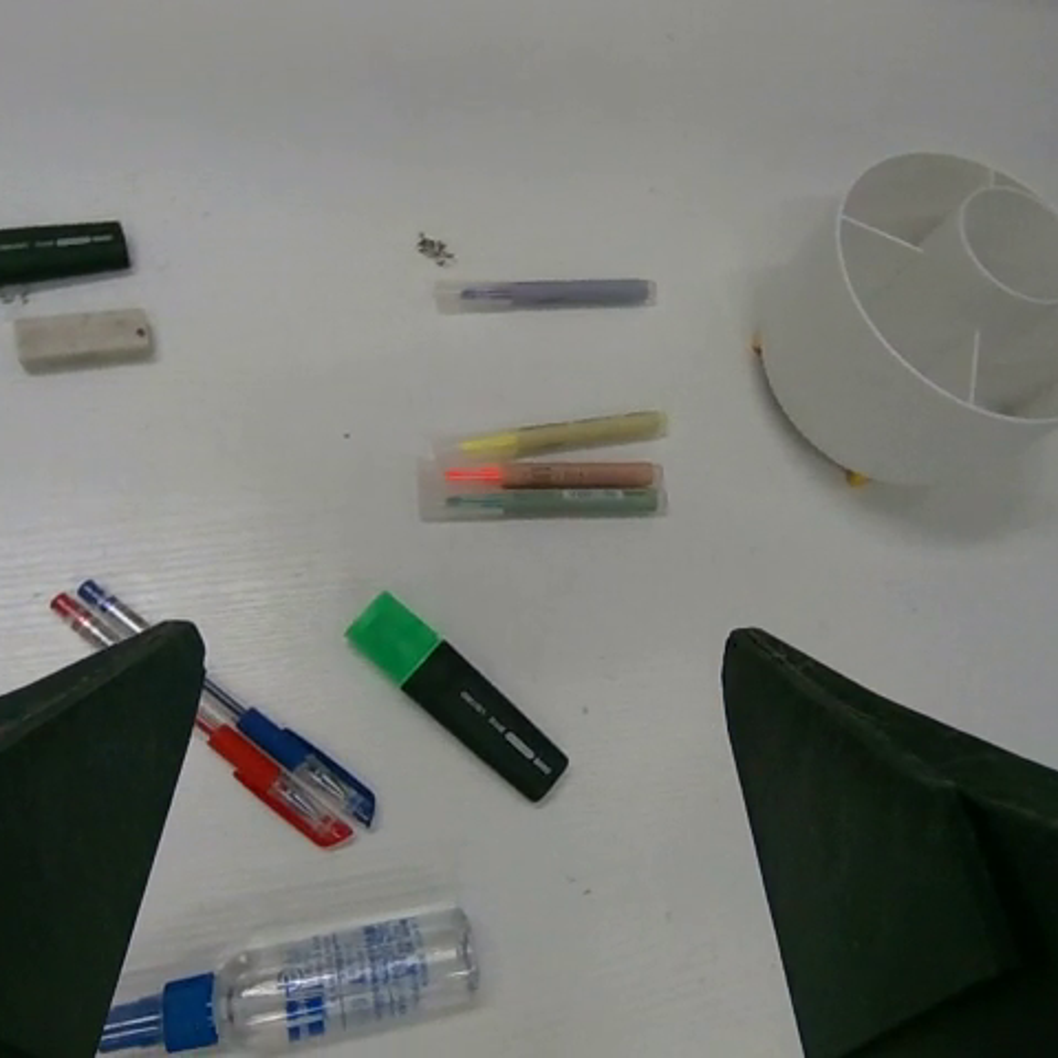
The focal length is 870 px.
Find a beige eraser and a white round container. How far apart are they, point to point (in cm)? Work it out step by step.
Beige eraser: pixel (80, 340), depth ≈ 37.3 cm
White round container: pixel (942, 325), depth ≈ 37.8 cm
Gap across the image ≈ 37.9 cm
Depth gap = 37.8 - 37.3 = 0.5 cm
Total distance = √(gap across the image² + depth gap²) = √(37.9² + 0.5²) = 37.9 cm
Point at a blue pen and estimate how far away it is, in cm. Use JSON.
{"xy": [300, 759], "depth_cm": 33.4}
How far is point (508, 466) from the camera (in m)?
0.398
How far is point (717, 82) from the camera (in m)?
0.535
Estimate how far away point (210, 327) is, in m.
0.400
